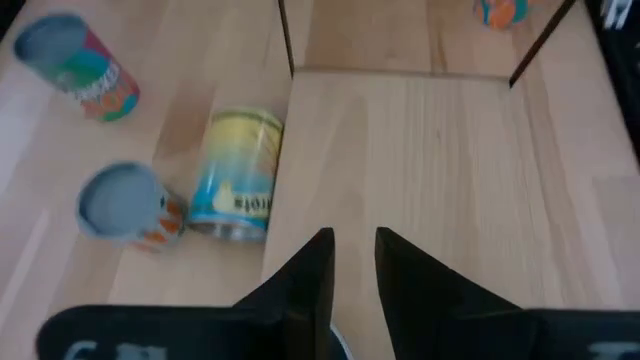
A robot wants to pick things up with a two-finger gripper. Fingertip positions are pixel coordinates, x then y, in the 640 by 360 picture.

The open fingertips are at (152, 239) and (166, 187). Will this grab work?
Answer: No

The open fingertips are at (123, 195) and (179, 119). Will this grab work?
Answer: No

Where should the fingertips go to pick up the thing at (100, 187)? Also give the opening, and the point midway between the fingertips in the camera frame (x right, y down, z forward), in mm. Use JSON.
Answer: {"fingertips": [[107, 256], [171, 172]], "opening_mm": 86, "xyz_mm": [-159, 25, 280]}

